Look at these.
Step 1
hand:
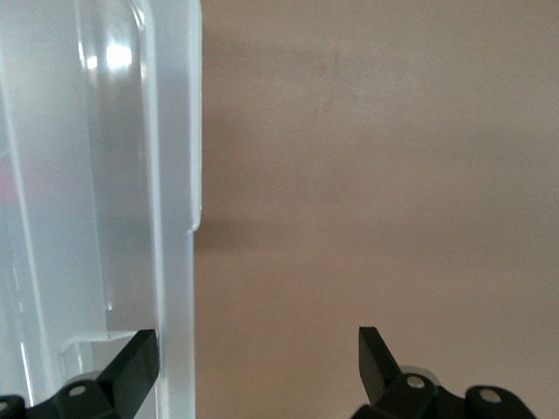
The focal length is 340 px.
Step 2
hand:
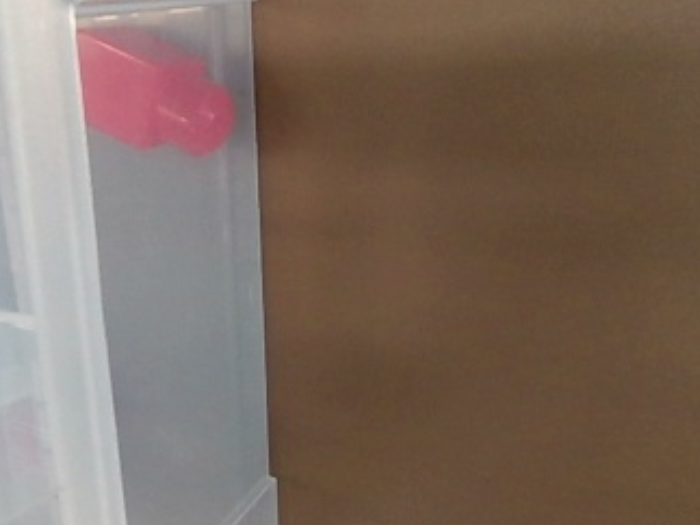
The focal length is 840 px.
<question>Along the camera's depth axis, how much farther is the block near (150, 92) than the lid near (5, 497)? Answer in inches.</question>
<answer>3.8in</answer>
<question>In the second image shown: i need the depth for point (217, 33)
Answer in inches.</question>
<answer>11.6in</answer>
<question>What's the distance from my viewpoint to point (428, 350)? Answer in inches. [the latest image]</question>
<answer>12.2in</answer>
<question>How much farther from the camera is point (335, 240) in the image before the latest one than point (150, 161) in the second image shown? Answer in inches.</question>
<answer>2.4in</answer>
